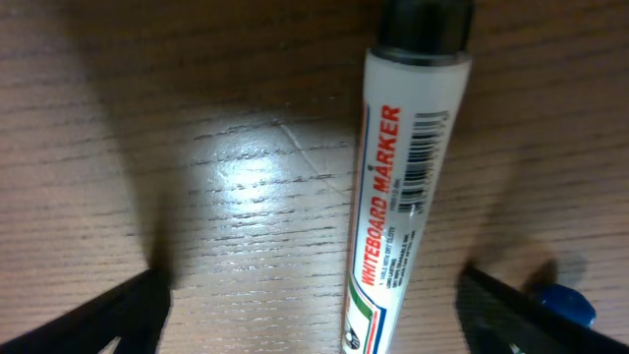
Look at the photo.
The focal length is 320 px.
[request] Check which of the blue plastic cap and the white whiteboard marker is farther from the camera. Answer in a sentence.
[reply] It would be the blue plastic cap.
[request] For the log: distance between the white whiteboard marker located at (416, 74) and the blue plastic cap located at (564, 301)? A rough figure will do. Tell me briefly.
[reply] Estimated: 9 cm.
